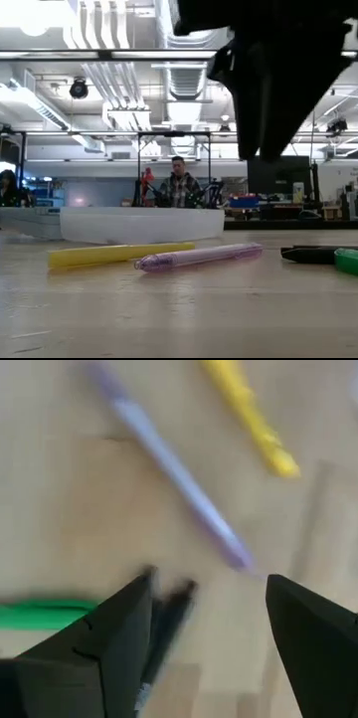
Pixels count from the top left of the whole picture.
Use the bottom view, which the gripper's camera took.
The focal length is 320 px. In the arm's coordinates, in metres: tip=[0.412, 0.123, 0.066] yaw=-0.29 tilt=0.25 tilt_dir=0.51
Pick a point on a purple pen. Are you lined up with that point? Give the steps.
Purple pen: at (169, 459)
Spot straight below the gripper: (181, 546)
Gap right in the picture ≈ -0.007 m
Gap up in the picture ≈ 0.049 m
Picture right, in the arm's axes = (cos(yaw), sin(yaw)) = (cos(-0.29), sin(-0.29)) = (0.958, -0.286)
Picture up, in the arm's axes = (-sin(yaw), cos(yaw)) = (0.286, 0.958)
Move = gap right × picture right + gap up × picture up = -0.007 × (0.958, -0.286) + 0.049 × (0.286, 0.958) = (0.007, 0.049) m
New position = tip + move = (0.412, 0.123) + (0.007, 0.049) = (0.419, 0.172) m
Length of the move = √(0.007² + 0.049²) = 0.049 m
Lined up (within 0.02 m)? 0.049 ≥ 0.02, so no
